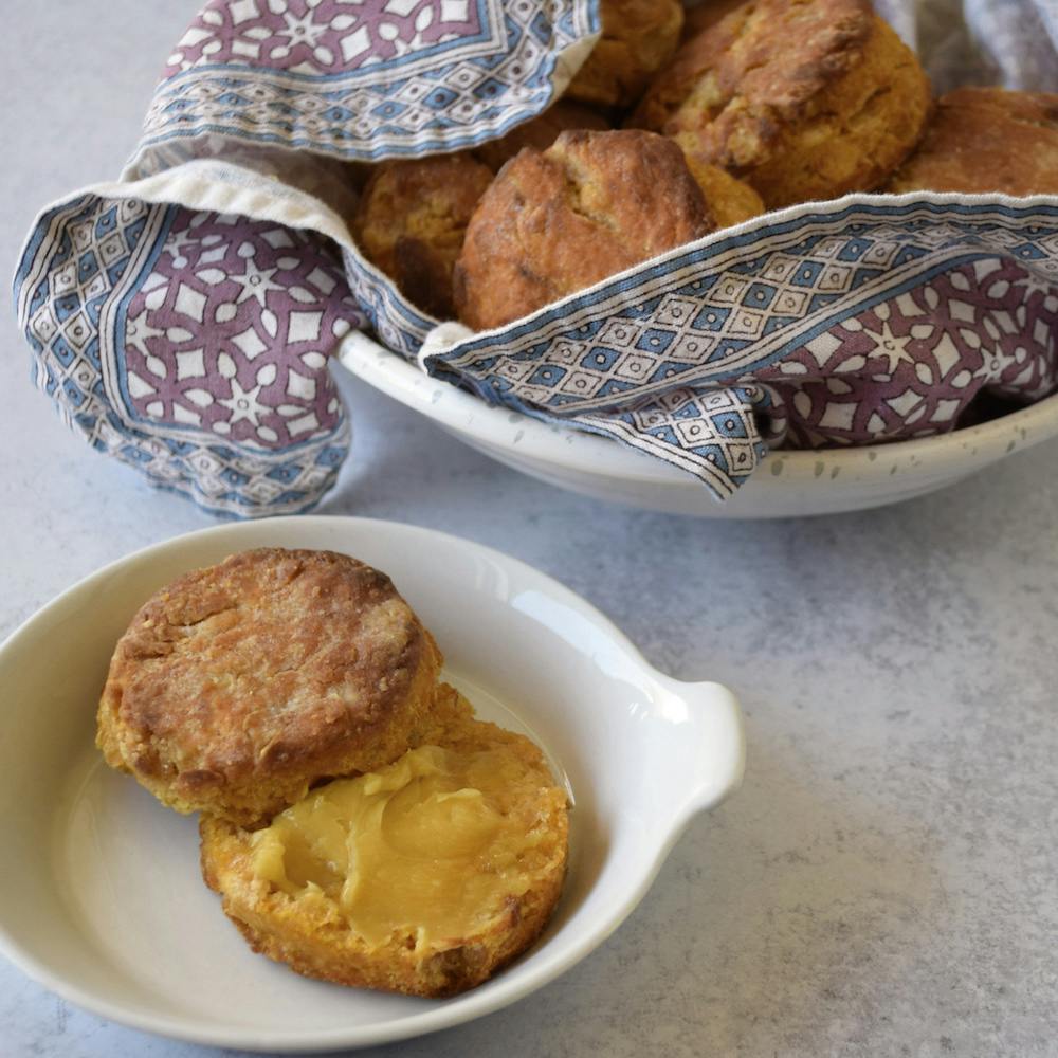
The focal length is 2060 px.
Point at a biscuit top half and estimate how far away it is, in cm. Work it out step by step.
Position in the image: (267, 681)
Edges: (102, 732), (425, 631)
Apparent size = sqrt((425 - 102)^2 + (732 - 631)^2) = 338 px
Actual size ≈ 6.6 cm
Distance from the camera = focal length * actual size / apparent size = 2060 * 6.6 / 338 = 40.2 cm
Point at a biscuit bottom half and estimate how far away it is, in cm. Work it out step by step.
Position in the image: (403, 863)
Edges: (232, 917), (565, 813)
Apparent size = sqrt((565 - 232)^2 + (917 - 813)^2) = 349 px
Actual size ≈ 6.5 cm
Distance from the camera = focal length * actual size / apparent size = 2060 * 6.5 / 349 = 38.4 cm
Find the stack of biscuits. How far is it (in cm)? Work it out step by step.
Position in the image: (323, 742)
Edges: (158, 593), (516, 954)
Apparent size = sqrt((516 - 158)^2 + (954 - 593)^2) = 508 px
Actual size ≈ 9.7 cm
Distance from the camera = focal length * actual size / apparent size = 2060 * 9.7 / 508 = 39.3 cm
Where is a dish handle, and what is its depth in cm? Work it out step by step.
Position in the image: (704, 744)
Edges: (700, 682), (707, 809)
Apparent size = sqrt((707 - 700)^2 + (809 - 682)^2) = 127 px
Actual size ≈ 2.4 cm
Distance from the camera = focal length * actual size / apparent size = 2060 * 2.4 / 127 = 38.9 cm
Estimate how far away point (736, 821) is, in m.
0.431
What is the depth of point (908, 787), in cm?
43.9
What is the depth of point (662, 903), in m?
0.413
